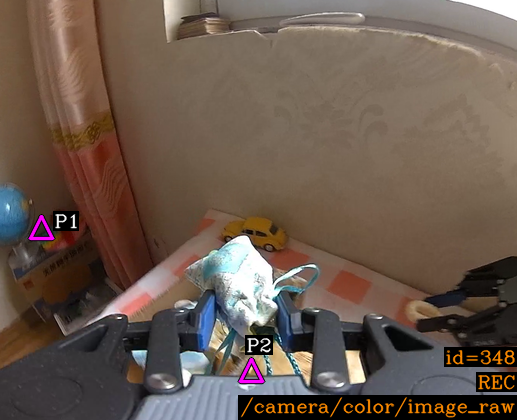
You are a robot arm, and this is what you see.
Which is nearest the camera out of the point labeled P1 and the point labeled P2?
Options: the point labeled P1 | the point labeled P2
the point labeled P2
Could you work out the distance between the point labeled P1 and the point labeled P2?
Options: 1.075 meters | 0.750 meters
1.075 meters
